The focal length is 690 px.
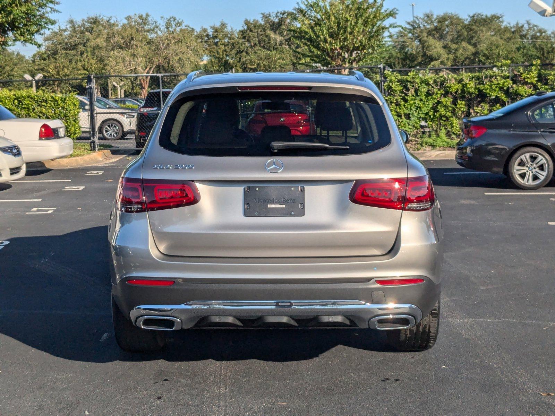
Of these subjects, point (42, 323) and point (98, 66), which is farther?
point (98, 66)

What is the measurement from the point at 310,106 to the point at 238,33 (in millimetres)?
74146

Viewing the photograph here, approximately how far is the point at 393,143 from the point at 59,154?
11880mm

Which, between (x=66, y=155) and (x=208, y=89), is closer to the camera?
(x=208, y=89)

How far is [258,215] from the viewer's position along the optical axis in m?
3.57

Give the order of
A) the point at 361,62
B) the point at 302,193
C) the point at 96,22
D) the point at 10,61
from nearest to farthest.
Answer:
the point at 302,193, the point at 361,62, the point at 10,61, the point at 96,22

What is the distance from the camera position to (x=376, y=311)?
142 inches

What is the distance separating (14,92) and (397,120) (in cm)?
1008

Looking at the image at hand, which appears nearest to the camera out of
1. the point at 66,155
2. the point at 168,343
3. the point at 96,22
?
the point at 168,343

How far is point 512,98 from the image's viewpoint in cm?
1745

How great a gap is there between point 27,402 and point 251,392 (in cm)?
120

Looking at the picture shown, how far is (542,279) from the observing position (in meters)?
6.08

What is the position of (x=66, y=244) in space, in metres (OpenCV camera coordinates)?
(-2.35, 0.41, 7.64)

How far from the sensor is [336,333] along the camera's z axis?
4.77 m

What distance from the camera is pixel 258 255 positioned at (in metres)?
3.56

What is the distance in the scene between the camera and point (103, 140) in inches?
919

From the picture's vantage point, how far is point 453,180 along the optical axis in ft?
42.0

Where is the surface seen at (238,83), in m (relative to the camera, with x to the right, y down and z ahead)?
(-0.23, -0.72, 3.97)

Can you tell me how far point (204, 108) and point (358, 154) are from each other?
3.13 feet

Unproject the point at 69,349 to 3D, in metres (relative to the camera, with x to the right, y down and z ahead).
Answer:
(-1.36, 0.92, 4.48)

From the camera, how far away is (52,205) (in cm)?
1042

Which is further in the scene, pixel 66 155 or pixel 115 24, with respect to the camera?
pixel 115 24

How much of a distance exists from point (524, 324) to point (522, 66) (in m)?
14.2
